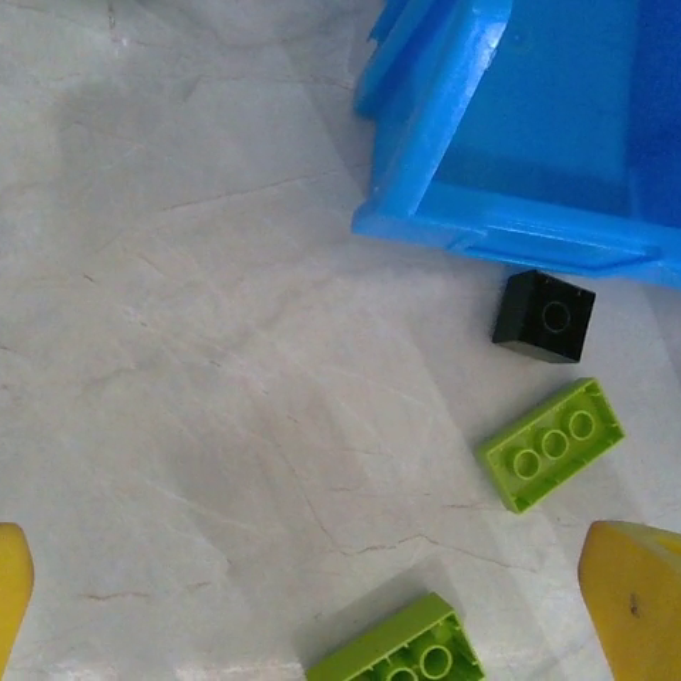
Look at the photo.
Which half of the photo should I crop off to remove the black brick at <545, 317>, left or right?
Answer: right
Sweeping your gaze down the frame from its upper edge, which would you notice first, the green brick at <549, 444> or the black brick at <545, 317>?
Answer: the black brick
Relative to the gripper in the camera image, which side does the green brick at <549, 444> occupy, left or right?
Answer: right
